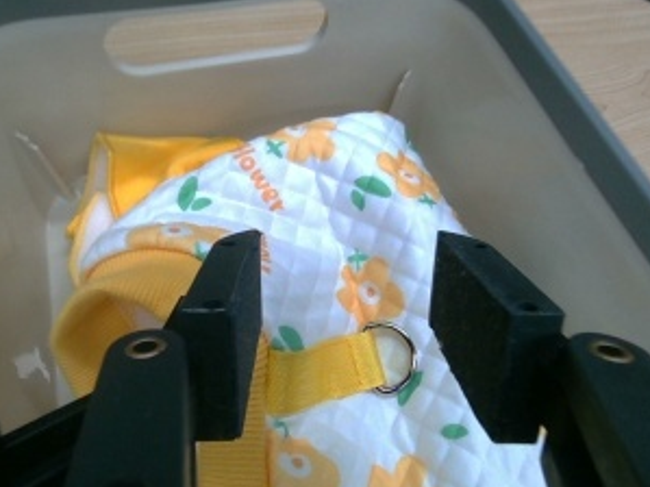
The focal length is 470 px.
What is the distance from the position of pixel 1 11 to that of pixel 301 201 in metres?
0.112

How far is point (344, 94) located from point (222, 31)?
64 mm

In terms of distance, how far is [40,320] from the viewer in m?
0.167

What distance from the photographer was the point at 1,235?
0.152 m

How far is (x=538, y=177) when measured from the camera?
165 mm

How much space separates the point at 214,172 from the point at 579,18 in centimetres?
27.9

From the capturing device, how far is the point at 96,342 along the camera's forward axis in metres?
0.132

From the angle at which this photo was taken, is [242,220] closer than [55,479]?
No

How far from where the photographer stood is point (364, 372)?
0.542 ft

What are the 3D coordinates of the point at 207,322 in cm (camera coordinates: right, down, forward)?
(-1.9, 1.3, 7.5)

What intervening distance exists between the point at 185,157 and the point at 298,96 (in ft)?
0.194

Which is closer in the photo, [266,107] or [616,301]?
[616,301]

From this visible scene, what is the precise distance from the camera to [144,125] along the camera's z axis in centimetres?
19.0

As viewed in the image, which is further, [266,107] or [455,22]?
[266,107]

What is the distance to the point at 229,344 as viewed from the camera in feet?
0.249

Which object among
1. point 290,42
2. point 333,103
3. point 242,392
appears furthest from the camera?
point 333,103

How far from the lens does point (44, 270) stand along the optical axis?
0.180 metres

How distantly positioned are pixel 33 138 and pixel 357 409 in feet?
0.509

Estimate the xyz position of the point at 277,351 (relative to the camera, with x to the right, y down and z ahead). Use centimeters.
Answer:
(-1.7, 3.7, 16.2)

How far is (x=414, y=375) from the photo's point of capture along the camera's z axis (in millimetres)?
165

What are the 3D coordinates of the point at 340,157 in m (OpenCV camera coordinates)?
(0.005, -0.032, 0.178)

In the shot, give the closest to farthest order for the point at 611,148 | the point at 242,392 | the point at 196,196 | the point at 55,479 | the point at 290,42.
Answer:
the point at 55,479 → the point at 242,392 → the point at 611,148 → the point at 196,196 → the point at 290,42

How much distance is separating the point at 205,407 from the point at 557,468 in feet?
0.179
